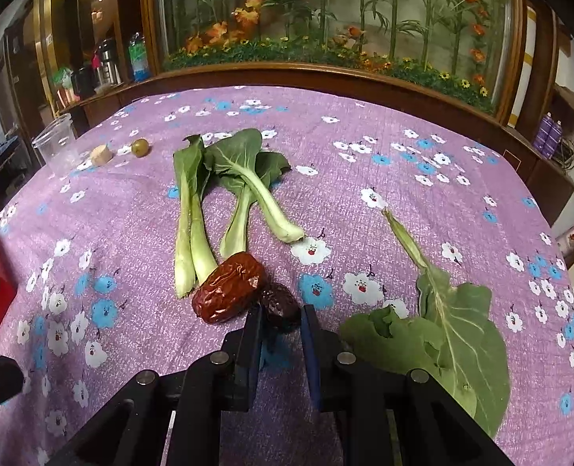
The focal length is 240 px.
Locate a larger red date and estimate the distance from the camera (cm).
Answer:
[229, 293], 11.5 cm

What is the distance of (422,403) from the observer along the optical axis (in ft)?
0.160

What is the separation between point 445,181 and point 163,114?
1.490ft

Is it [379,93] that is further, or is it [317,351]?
[379,93]

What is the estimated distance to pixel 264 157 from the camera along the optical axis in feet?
0.720

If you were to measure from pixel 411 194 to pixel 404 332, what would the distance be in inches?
5.77

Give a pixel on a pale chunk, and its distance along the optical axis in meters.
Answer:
(102,154), 0.249 meters

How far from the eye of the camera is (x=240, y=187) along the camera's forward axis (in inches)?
7.69

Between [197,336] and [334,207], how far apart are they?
137mm

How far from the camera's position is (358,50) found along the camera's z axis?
81.4 cm

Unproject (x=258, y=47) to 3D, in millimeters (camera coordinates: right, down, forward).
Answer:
(-126, -893, 899)

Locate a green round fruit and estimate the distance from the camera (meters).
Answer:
(139, 147), 0.250 meters

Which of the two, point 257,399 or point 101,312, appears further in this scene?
point 101,312

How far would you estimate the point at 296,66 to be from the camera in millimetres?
871

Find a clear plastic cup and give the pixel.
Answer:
(55, 142)

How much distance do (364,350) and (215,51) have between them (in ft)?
4.347

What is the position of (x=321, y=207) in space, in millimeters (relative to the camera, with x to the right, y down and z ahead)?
(27, -20, 190)

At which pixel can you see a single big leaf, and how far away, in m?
(452,331), 0.113 m

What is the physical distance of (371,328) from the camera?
0.116m

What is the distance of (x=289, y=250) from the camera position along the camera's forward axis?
0.159 meters

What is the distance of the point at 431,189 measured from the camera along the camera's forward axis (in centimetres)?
21.9

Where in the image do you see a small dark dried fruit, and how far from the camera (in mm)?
[280,306], 115 mm

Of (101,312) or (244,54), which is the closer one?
(101,312)
